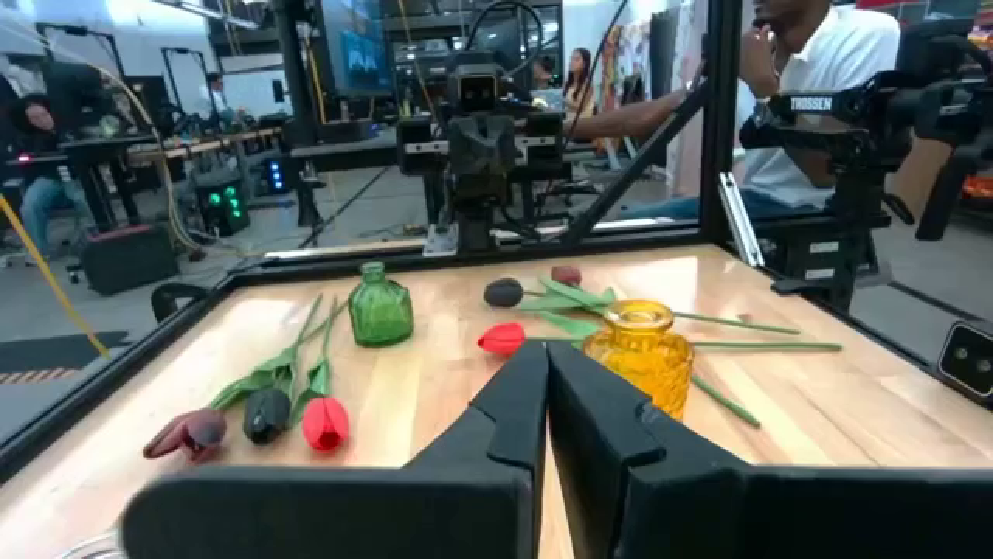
Q1. Scanning the photo from its left edge to its right, does the centre come after or before the maroon tulip at pixel (x=194, y=429)? Answer in JSON.
A1. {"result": "after"}

Q2. Two boxes are each made to snugly fit one item, the near-black tulip at pixel (x=267, y=406) or the green vase. Which box is made for the near-black tulip at pixel (x=267, y=406), the bigger box or the smaller box? Answer in JSON.
A2. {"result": "the smaller box"}

Q3. To fill a windowsill from end to end, which would you need a greater number of, the red tulip at pixel (x=326, y=416) or the green vase? Answer in JSON.
A3. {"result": "the red tulip"}

Q4. If the green vase rolls and bumps the maroon tulip at pixel (x=194, y=429), does the maroon tulip at pixel (x=194, y=429) get pushed left or right as the camera sees it? Answer in JSON.
A4. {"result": "left"}

Q5. In a top-to-bottom list of what's in the photo, would the near-black tulip at pixel (x=267, y=406) be placed ahead of the green vase? Answer in JSON.
A5. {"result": "no"}

